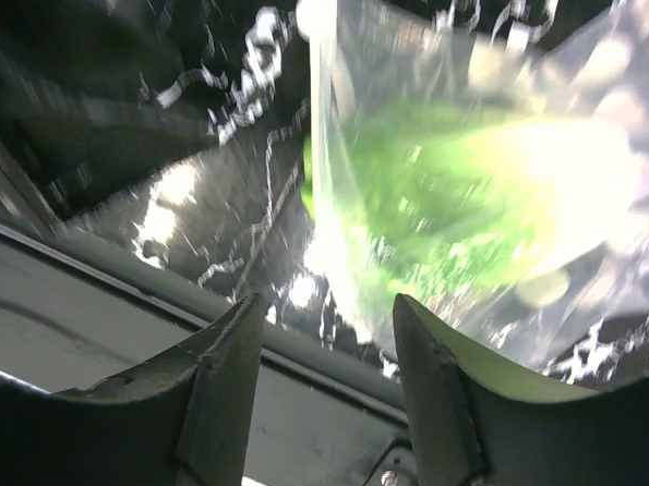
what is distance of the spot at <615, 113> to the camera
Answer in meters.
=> Roughly 0.271 meters from the viewpoint.
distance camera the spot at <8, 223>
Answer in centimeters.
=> Approximately 33.5 centimeters.
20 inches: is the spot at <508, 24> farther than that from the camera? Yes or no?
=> no
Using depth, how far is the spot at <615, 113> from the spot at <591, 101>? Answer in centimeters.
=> Approximately 1.8 centimeters.
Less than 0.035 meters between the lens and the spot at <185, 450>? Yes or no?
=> no
